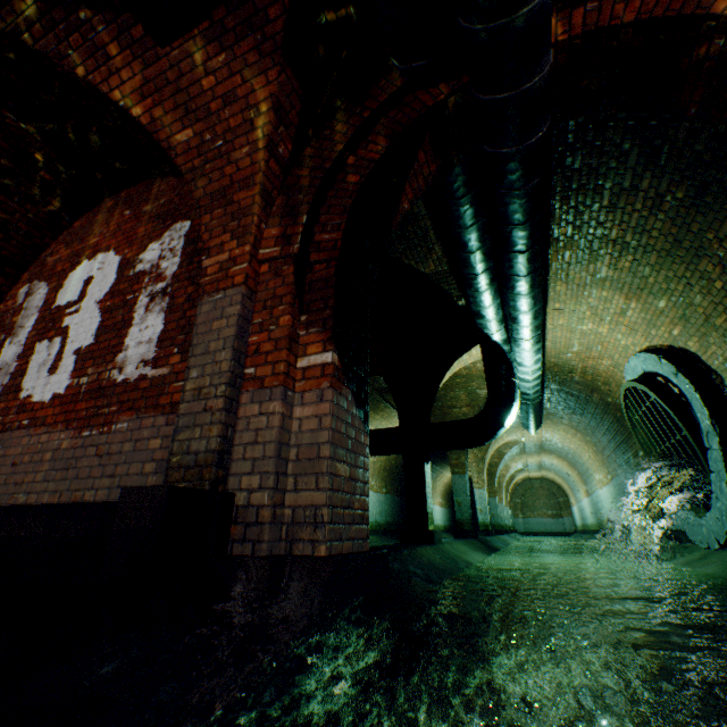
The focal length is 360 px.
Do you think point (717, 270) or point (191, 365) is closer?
point (191, 365)

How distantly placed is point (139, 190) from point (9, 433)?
10.8 ft

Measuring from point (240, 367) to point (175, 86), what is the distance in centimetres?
268

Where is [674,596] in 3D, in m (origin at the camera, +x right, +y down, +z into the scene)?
(3.55, 2.66, 4.15)

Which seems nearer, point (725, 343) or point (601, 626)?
point (601, 626)

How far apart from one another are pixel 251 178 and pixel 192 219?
1.24 m

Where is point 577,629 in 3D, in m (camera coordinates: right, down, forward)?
(1.69, 2.11, 2.88)

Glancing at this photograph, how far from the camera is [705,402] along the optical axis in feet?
17.1

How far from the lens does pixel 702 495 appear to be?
6023mm

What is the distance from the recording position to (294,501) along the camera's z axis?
2246 mm

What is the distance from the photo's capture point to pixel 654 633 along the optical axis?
110 inches

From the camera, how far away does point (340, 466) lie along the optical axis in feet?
7.83

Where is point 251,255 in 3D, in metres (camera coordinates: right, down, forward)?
(-0.91, -0.88, 2.96)

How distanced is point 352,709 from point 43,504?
308 cm

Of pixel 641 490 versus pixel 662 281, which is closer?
pixel 662 281

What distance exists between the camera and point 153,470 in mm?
2754

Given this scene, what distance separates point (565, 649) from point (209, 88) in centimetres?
512

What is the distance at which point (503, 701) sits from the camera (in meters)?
1.68

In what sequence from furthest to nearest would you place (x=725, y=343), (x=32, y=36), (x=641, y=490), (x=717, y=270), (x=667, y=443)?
(x=641, y=490) > (x=667, y=443) > (x=725, y=343) > (x=717, y=270) > (x=32, y=36)

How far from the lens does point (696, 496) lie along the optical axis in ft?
20.5

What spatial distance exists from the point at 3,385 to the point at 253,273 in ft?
12.1

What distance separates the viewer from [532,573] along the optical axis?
6.61m

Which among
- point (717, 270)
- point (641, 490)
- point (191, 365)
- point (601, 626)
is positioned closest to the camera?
point (191, 365)
